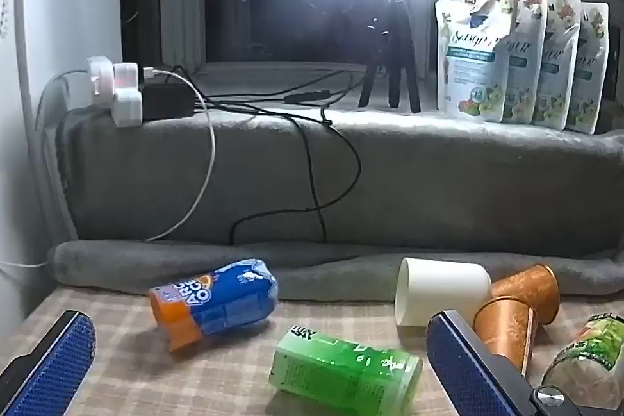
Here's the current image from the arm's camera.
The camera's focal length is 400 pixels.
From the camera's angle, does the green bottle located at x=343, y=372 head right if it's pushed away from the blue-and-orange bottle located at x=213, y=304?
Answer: Yes.
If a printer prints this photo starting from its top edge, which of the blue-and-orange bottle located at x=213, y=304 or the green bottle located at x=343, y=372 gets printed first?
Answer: The blue-and-orange bottle.
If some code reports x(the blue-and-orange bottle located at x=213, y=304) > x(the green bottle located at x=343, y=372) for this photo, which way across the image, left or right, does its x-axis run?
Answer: Left.
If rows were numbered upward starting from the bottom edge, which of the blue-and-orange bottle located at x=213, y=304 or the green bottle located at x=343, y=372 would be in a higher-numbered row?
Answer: The blue-and-orange bottle.
